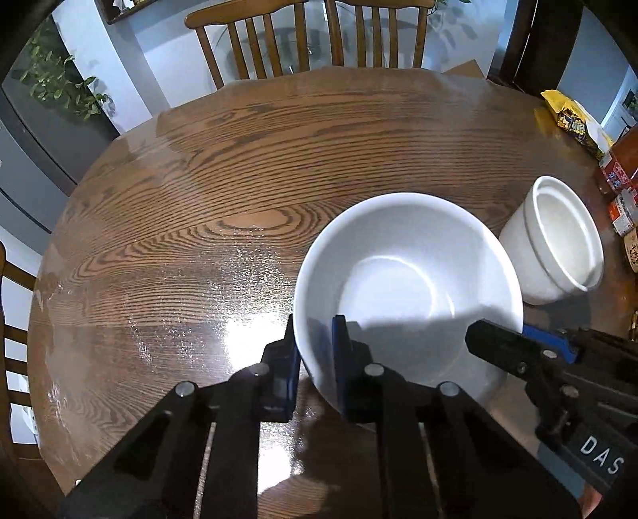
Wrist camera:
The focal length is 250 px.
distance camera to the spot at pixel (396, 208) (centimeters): 12.2
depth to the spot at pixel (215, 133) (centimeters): 22.7
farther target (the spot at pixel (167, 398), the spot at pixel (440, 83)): spot at pixel (440, 83)
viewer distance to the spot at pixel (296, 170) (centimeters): 19.2
